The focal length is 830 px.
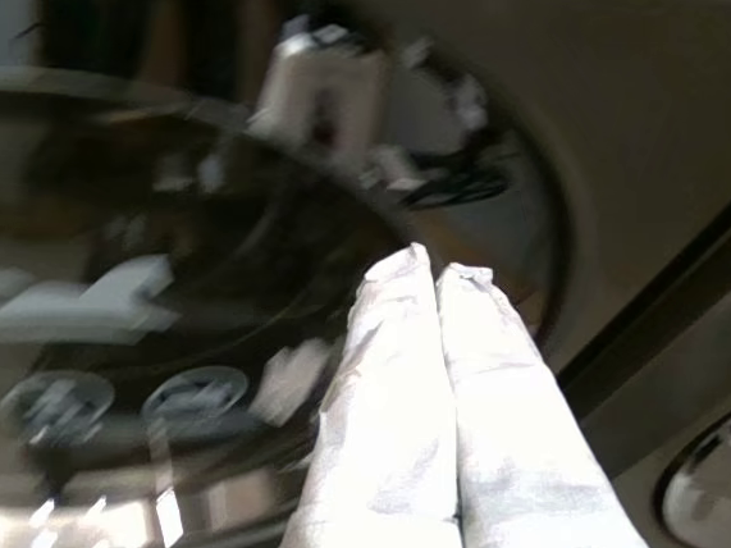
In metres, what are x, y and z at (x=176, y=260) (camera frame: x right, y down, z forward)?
(-0.082, -0.005, 0.362)

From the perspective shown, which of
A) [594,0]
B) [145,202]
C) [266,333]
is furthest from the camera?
[266,333]

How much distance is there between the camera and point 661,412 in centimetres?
57.5

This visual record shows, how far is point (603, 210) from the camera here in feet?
1.240

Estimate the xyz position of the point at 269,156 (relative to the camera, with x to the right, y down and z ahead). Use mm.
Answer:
(-36, -43, 314)

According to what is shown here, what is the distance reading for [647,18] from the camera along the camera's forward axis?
0.282m

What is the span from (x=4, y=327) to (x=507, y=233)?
23.2 centimetres

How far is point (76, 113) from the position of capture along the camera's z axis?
10.96 inches

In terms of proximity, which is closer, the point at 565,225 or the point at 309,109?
the point at 309,109

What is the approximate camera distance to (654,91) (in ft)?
1.035

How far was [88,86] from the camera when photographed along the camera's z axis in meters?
0.269

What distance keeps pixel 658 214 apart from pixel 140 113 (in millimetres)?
237

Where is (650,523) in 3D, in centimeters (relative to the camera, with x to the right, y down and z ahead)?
(24.6, 21.6, 71.3)

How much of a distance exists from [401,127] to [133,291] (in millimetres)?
147

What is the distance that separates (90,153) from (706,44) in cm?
22.0

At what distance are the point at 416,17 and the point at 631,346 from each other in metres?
0.360

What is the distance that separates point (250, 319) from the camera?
41.3 cm

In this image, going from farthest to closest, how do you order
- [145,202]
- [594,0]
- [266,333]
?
1. [266,333]
2. [145,202]
3. [594,0]

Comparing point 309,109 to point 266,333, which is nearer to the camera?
point 309,109

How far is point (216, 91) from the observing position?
0.919 ft

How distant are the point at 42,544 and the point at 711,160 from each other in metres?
0.470

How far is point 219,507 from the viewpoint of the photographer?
1.897 feet

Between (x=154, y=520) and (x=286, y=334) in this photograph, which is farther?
(x=154, y=520)
